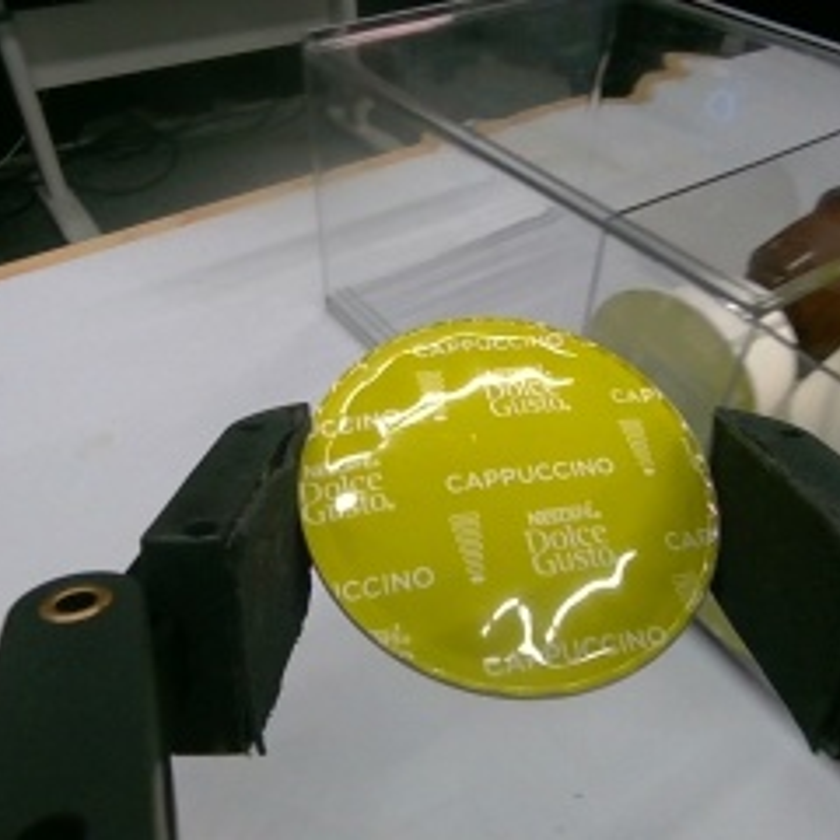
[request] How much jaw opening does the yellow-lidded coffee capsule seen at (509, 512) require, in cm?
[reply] Roughly 5.1 centimetres.
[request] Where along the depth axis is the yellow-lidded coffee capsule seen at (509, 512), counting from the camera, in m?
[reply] Maybe 0.093 metres.
